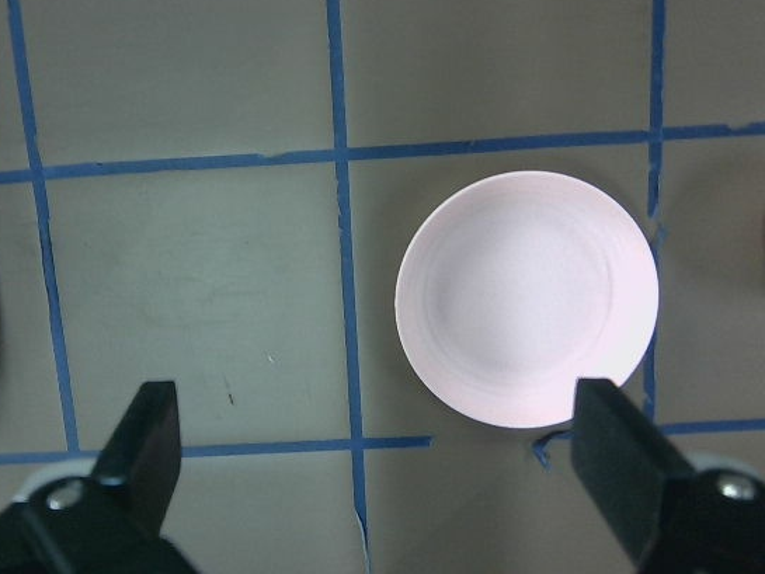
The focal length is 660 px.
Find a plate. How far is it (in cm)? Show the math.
Position in the image: (527, 294)
Endpoints: (415, 369), (636, 224)
Size in the image = √((636 − 415)² + (369 − 224)²) = 264 px
Physical size ≈ 19.6 cm
Distance = focal length × physical size / size in the image = 660 × 19.6 / 264 = 49.0 cm
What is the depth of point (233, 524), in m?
0.563
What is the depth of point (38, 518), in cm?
9.4
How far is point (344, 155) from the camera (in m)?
0.508
